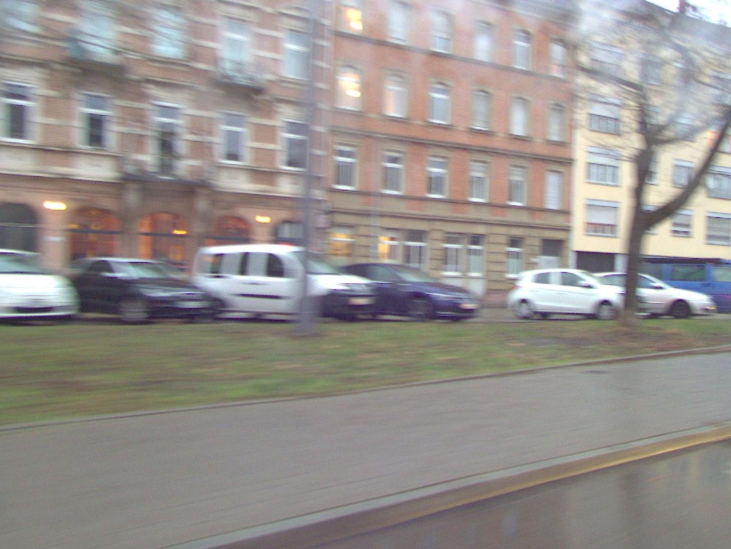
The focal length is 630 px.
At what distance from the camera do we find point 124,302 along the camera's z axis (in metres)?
13.5

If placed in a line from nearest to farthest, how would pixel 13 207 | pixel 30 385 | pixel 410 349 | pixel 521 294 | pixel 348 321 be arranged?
pixel 30 385 → pixel 410 349 → pixel 348 321 → pixel 521 294 → pixel 13 207

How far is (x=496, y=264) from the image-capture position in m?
31.2

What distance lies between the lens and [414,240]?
114ft

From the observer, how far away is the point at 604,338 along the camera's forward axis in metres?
12.4

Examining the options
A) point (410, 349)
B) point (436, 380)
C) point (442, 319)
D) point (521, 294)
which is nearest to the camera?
point (436, 380)

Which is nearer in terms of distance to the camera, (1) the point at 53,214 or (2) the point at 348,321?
(2) the point at 348,321

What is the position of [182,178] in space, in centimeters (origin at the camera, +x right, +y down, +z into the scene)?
(-691, -347, 2417)

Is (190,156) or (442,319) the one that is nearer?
(442,319)

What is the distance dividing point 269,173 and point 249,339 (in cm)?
1716

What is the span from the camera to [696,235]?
36.9 metres

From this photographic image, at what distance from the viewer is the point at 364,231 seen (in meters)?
28.4

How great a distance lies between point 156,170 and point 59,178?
11.0 feet

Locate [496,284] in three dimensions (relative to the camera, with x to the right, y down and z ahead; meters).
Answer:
(6.52, 0.49, 31.21)

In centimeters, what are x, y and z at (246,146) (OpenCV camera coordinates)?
(-488, -507, 2630)

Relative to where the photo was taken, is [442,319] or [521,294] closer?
[442,319]

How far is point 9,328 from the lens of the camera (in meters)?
10.6

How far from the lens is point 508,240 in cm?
3149

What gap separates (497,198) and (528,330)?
18970mm

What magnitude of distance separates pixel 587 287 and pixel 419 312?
5.73 metres

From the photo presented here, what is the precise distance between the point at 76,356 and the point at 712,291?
19015 millimetres

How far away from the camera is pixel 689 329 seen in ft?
46.3

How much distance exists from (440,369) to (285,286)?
6.00 meters
